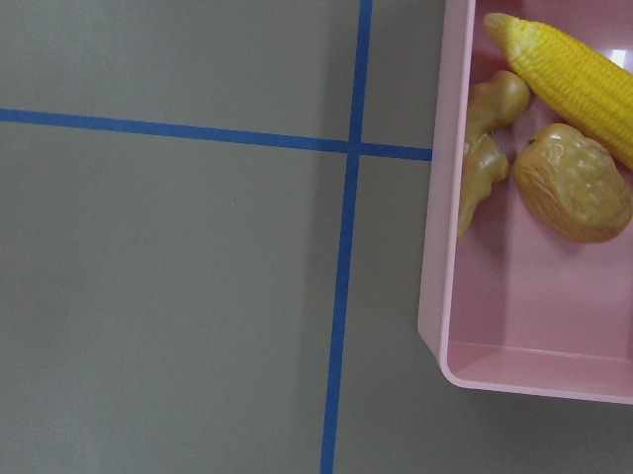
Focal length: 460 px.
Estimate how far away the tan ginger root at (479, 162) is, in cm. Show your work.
Real size ≈ 13.0 cm
Endpoints: (457, 235), (507, 71)
Size in the image = √((507 - 457)² + (235 - 71)²) = 171 px
Distance = focal length × real size / size in the image = 460 × 13.0 / 171 = 35.0 cm
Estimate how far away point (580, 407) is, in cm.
36.1
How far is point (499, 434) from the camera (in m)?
0.36
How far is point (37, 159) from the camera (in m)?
0.37
